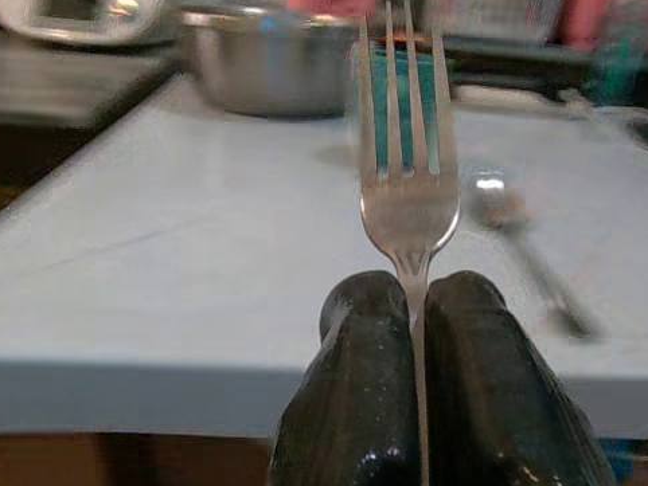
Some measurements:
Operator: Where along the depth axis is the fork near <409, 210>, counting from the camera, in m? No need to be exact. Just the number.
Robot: 0.12
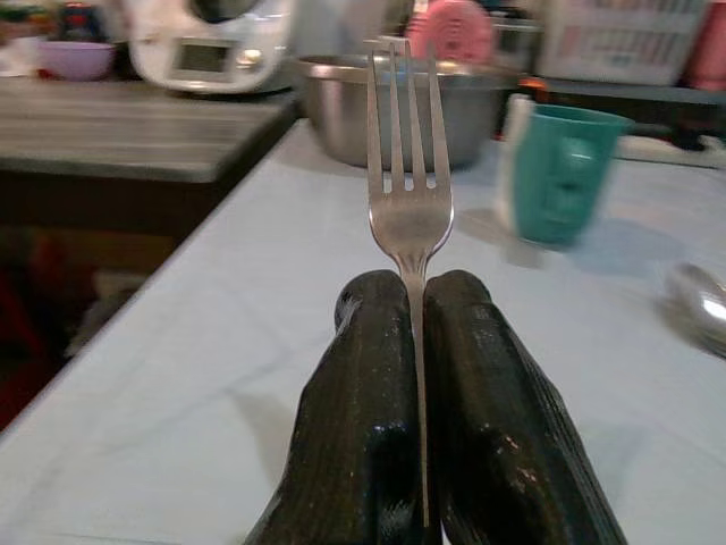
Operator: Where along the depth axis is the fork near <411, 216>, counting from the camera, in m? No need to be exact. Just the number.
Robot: 0.12
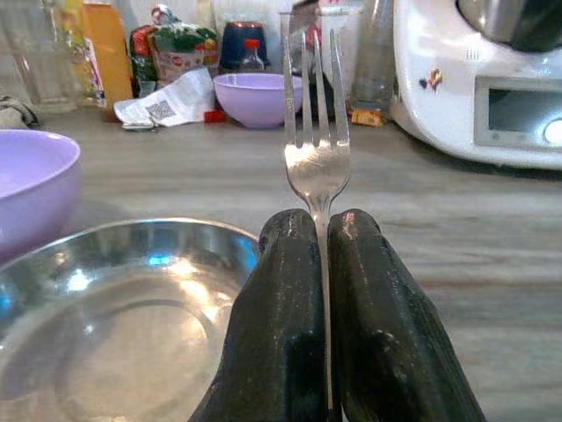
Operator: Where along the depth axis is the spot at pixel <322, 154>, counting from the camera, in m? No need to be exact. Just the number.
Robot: 0.13
